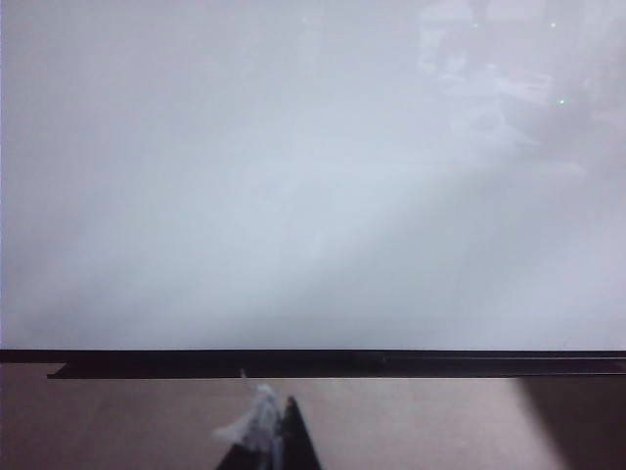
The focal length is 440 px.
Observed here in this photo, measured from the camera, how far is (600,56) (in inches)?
14.57

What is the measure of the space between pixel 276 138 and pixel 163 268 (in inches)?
6.56

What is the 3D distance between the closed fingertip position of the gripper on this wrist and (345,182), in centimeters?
32.5

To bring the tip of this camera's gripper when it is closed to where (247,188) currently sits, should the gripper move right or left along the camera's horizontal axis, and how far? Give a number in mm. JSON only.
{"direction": "left", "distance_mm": 58}

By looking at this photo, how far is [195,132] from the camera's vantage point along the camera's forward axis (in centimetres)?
38.3

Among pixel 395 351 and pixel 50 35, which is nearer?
pixel 50 35

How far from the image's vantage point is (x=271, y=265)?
17.11 inches

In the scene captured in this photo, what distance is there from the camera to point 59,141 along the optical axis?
38.0 cm

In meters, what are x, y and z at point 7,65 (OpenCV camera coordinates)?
(-0.252, -0.137, 0.355)

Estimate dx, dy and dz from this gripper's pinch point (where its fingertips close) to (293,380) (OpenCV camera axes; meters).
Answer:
(-0.018, 0.103, 0.340)

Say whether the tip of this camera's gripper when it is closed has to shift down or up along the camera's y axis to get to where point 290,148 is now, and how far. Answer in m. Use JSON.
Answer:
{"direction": "up", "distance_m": 0.116}

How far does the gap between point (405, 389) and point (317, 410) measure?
9.1cm

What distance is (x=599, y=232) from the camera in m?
0.434

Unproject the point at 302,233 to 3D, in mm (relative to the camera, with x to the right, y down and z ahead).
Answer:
(-18, -3, 423)

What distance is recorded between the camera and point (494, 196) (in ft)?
1.364

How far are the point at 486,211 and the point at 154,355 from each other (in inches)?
14.07

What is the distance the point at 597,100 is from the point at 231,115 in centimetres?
31.5

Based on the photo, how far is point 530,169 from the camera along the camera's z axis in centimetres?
40.7

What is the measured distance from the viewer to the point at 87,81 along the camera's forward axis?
364 millimetres

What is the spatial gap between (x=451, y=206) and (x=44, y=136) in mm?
364

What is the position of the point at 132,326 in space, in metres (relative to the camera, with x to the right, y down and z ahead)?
(-0.189, 0.090, 0.446)

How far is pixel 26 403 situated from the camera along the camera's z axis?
1.276 ft

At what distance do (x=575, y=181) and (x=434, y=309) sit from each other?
17.9 cm
